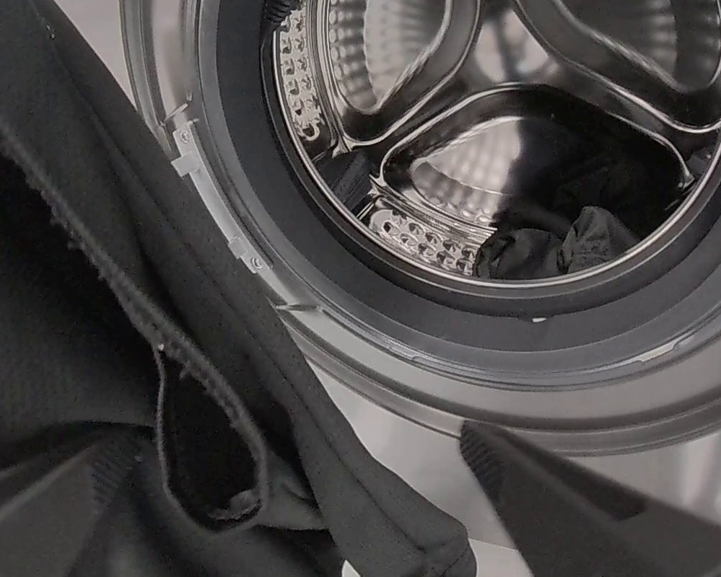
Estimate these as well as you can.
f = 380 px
> Depth check: is the steel drum located at x=520, y=15 in front of pixel x=268, y=188 from the camera's point of view?
no
> Depth check: is pixel x=311, y=72 in front of pixel x=380, y=320 from the camera's point of view?
no
> Depth check: is pixel x=482, y=128 in front of pixel x=420, y=459 from the camera's point of view?
no
